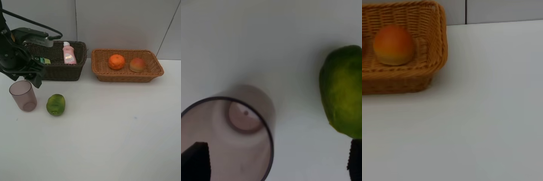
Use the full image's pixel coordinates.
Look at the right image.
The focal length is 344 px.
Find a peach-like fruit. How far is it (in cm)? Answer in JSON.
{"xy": [394, 45], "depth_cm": 54.5}
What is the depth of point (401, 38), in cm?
55.0
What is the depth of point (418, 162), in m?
0.458
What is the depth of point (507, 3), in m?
0.641
